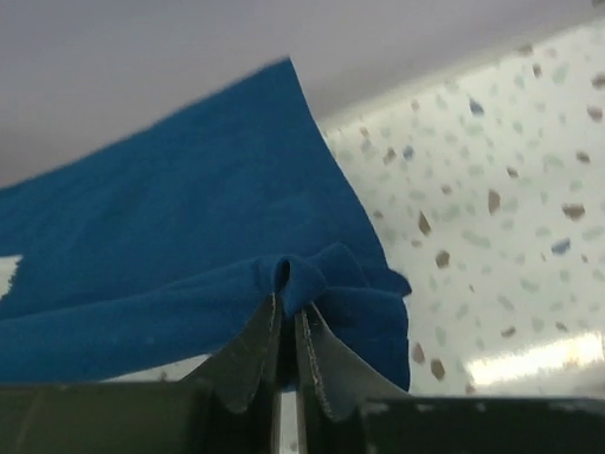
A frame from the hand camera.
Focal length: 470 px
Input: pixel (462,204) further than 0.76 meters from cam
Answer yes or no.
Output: No
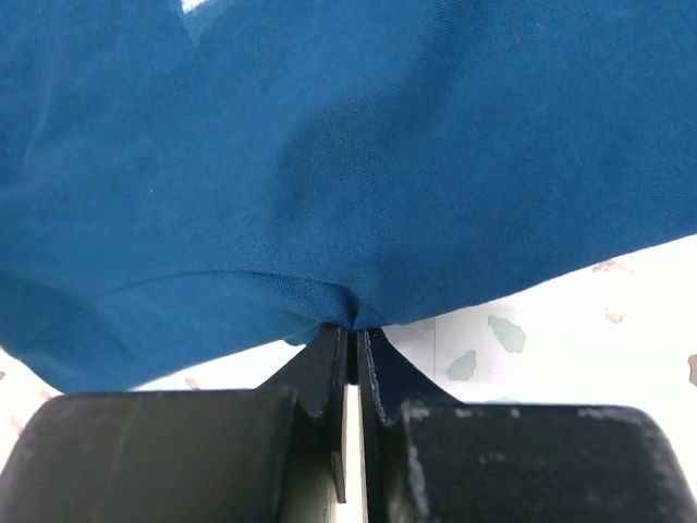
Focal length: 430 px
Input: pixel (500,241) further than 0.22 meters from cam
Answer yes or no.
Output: No
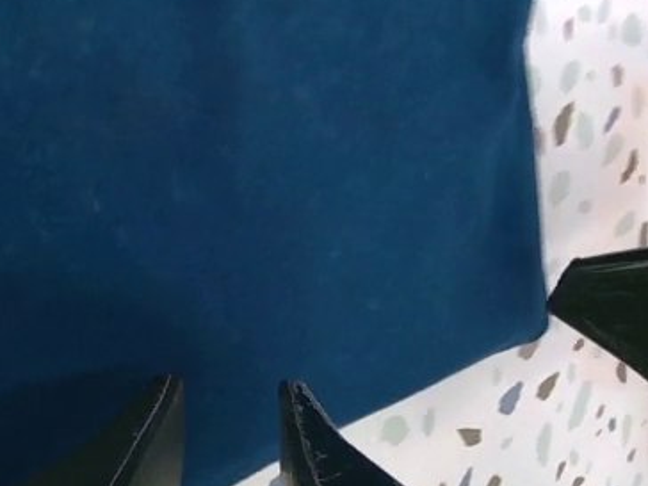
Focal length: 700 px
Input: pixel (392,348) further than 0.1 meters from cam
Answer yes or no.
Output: Yes
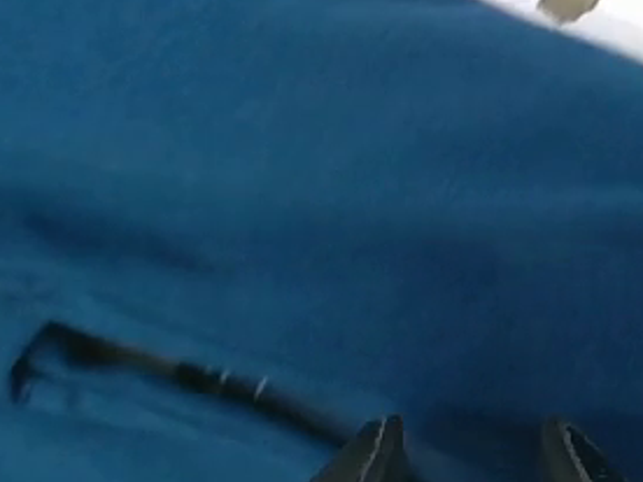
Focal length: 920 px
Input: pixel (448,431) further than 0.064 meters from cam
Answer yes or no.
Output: Yes
